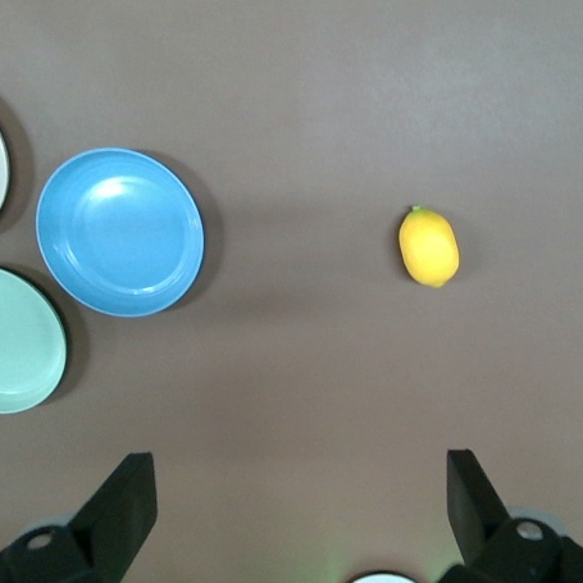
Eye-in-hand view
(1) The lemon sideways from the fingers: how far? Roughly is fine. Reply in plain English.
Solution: That's 11 centimetres right.
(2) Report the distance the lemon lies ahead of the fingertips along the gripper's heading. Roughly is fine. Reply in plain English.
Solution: 37 centimetres.
